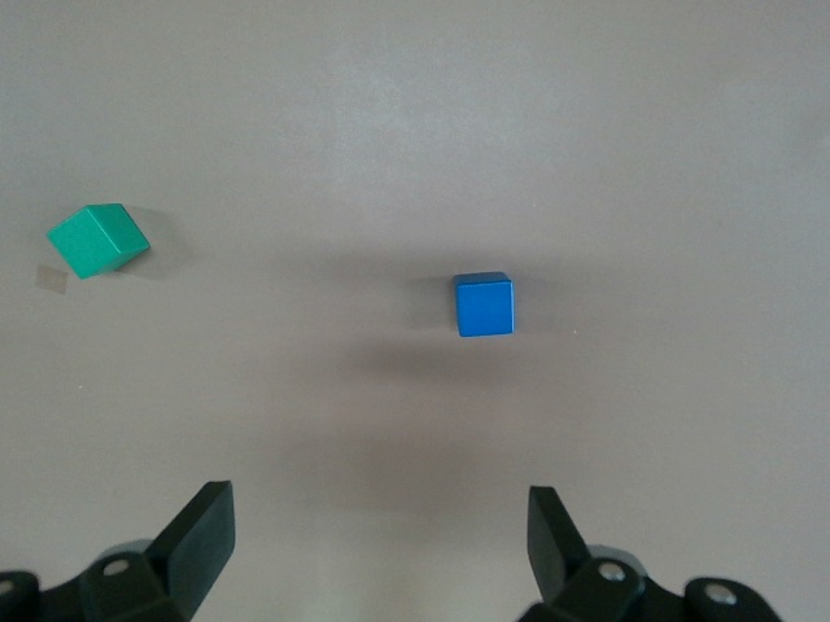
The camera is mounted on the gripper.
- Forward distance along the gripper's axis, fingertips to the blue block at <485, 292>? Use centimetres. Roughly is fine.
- 29 centimeters
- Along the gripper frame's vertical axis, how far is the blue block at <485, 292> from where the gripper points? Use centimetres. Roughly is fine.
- up: 4 centimeters
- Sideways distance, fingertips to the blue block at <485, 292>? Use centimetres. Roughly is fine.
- right: 7 centimeters
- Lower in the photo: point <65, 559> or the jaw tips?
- point <65, 559>
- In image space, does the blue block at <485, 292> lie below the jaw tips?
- no
